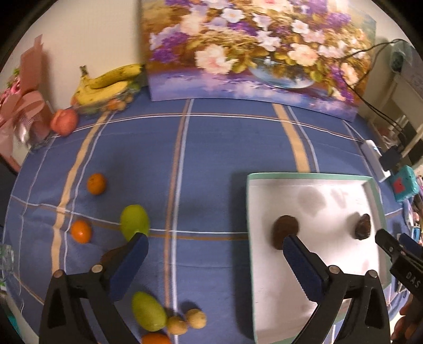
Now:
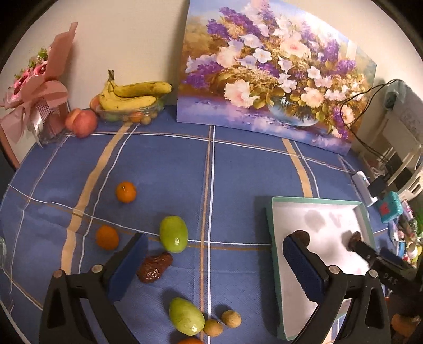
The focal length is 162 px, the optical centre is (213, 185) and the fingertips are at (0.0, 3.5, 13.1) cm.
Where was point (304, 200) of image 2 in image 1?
[298, 176]
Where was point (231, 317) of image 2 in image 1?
[193, 318]
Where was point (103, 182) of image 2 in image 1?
[79, 177]
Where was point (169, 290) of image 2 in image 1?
[135, 283]
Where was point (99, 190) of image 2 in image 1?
[76, 186]
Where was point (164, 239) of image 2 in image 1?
[124, 229]
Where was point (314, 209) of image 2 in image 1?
[310, 187]
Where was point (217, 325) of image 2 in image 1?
[179, 324]
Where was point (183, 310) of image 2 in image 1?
[143, 305]
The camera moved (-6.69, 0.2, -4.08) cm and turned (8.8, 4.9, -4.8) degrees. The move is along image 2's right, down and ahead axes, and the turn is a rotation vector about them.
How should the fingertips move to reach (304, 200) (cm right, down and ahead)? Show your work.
In image 1: (298, 176)
Lens distortion: too large to triangulate
Depth by eye: about 26.9 cm
Right of the camera: about 17.0 cm
Down from the camera: about 2.8 cm
Offset = (right, down, depth) - fingertips = (17.0, 2.8, 26.9) - (0.0, 3.5, 13.1) = (17.0, -0.7, 13.8) cm
Between the fingers? no
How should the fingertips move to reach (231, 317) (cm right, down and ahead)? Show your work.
In image 1: (193, 318)
Lens distortion: too large to triangulate
Depth by eye: about 15.0 cm
Right of the camera: about 2.2 cm
Down from the camera: about 16.2 cm
Offset = (right, down, depth) - fingertips = (2.2, 16.2, 15.0) - (0.0, 3.5, 13.1) = (2.2, 12.7, 1.9) cm
Between the fingers? no
